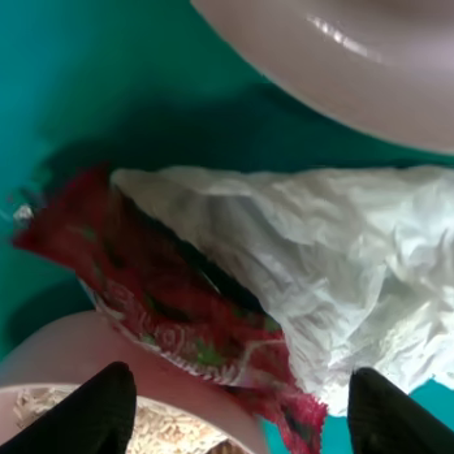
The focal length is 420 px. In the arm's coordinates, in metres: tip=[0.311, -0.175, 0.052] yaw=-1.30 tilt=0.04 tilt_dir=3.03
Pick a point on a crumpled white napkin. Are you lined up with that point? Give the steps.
Crumpled white napkin: pixel (385, 281)
Spot straight below the gripper: (241, 288)
Gap right in the picture ≈ 0.044 m
Gap up in the picture ≈ 0.001 m
Picture right, in the arm's axes = (cos(yaw), sin(yaw)) = (cos(-1.30), sin(-1.30)) = (0.267, -0.964)
Picture up, in the arm's axes = (-sin(yaw), cos(yaw)) = (0.964, 0.267)
Move = gap right × picture right + gap up × picture up = 0.044 × (0.267, -0.964) + 0.001 × (0.964, 0.267) = (0.013, -0.042) m
Goal = tip + move = (0.311, -0.175) + (0.013, -0.042) = (0.324, -0.217) m
Length of the move = √(0.013² + (-0.042)²) = 0.044 m
Lined up (within 0.02 m)? 0.044 ≥ 0.02, so no
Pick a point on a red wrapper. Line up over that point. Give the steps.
Red wrapper: pixel (177, 312)
Spot straight below the gripper: (241, 288)
Gap right in the picture ≈ -0.018 m
Gap up in the picture ≈ -0.001 m
Picture right, in the arm's axes = (cos(yaw), sin(yaw)) = (cos(-1.30), sin(-1.30)) = (0.267, -0.964)
Picture up, in the arm's axes = (-sin(yaw), cos(yaw)) = (0.964, 0.267)
Move = gap right × picture right + gap up × picture up = -0.018 × (0.267, -0.964) + (-0.001) × (0.964, 0.267) = (-0.006, 0.017) m
Goal = tip + move = (0.311, -0.175) + (-0.006, 0.017) = (0.305, -0.158) m
Length of the move = √((-0.006)² + 0.017²) = 0.018 m
Lined up to begin with (within 0.02 m)? 0.018 < 0.02, so yes
